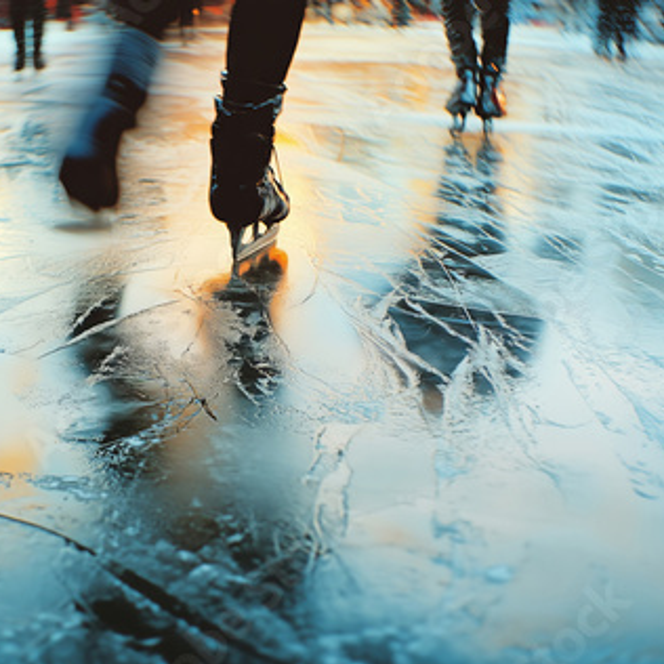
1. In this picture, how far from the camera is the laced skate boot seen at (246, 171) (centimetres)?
I'd say 218.0 cm.
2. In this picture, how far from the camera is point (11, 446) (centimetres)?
I'd say 166.0 cm.
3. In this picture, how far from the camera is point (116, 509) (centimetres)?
I'd say 154.9 cm.
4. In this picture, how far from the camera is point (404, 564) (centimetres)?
I'd say 148.0 cm.
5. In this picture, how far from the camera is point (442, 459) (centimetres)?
I'd say 164.3 cm.
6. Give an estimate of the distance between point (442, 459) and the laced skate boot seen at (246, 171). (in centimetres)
About 71.0 cm, straight-line.
